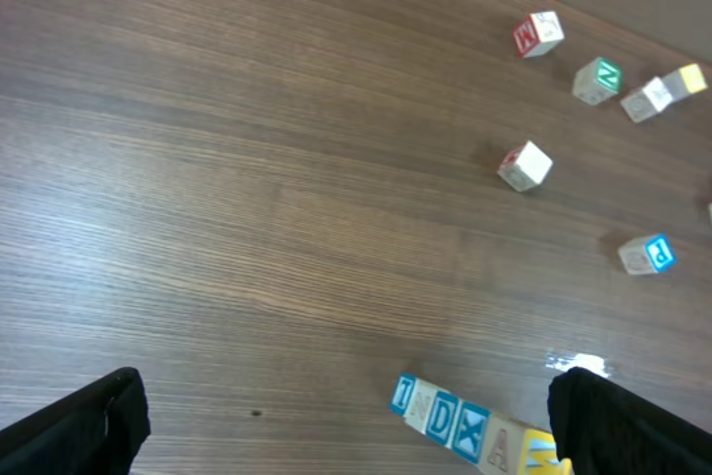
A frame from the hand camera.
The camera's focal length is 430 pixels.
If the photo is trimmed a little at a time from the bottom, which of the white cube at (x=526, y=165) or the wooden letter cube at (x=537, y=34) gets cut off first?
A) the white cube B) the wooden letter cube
A)
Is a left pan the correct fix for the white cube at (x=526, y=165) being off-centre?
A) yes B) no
B)
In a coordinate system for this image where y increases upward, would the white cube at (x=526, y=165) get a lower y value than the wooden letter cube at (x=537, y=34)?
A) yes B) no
A)
